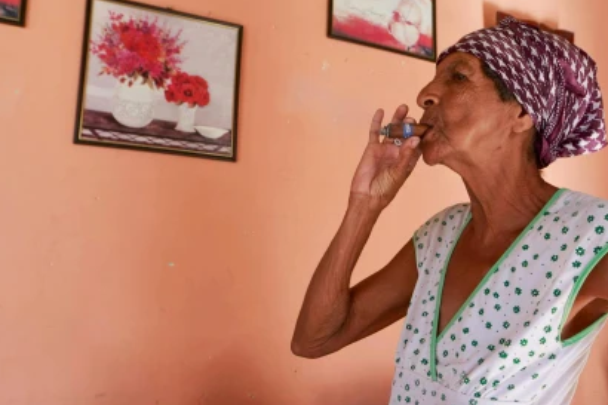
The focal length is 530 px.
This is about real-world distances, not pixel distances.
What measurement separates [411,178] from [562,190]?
1013 millimetres

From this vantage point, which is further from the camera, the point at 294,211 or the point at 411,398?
the point at 294,211

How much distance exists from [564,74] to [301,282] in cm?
98

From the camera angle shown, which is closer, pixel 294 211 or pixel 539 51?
pixel 539 51

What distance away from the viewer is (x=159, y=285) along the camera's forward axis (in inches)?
58.7

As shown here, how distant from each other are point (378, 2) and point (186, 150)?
847 mm

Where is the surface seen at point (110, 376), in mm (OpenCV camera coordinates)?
(-490, 451, 1417)

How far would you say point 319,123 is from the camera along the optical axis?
1.73 metres

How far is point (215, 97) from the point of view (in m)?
1.62

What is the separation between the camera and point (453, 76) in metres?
0.95

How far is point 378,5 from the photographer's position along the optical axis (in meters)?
1.86

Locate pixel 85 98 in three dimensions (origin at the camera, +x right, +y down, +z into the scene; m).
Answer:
(-0.56, -0.26, 1.50)

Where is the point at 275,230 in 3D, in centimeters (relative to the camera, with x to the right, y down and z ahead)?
(-8, 9, 163)

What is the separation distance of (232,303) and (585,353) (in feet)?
3.40

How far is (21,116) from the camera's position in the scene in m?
1.45

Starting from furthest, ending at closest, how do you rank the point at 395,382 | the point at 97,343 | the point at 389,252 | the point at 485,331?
the point at 389,252, the point at 97,343, the point at 395,382, the point at 485,331

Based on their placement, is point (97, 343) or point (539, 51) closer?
point (539, 51)

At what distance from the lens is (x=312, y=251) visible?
165cm

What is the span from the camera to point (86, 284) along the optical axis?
4.71ft

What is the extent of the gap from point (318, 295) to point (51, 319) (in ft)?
2.41

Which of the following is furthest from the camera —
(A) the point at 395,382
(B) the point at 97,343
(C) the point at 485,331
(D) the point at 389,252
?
(D) the point at 389,252

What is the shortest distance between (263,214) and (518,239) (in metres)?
0.97

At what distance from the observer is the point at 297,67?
173 centimetres
